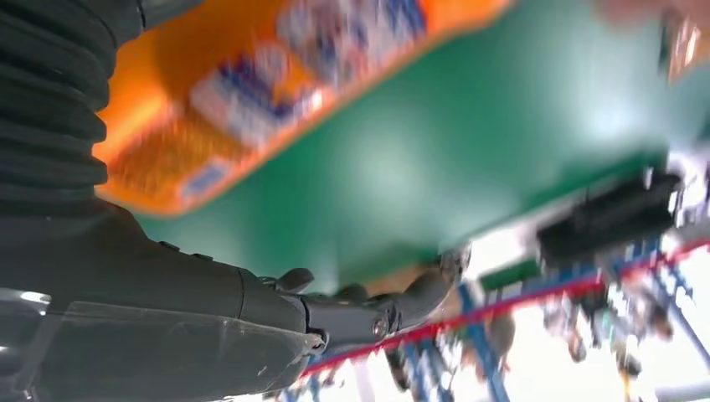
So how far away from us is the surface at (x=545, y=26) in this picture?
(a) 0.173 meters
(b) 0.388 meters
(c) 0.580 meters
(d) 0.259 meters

d

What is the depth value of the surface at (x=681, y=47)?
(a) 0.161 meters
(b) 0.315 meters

b

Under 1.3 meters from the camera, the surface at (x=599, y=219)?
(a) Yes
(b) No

a

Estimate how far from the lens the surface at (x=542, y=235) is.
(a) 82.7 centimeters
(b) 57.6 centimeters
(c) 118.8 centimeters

a

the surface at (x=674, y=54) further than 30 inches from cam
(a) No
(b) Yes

a

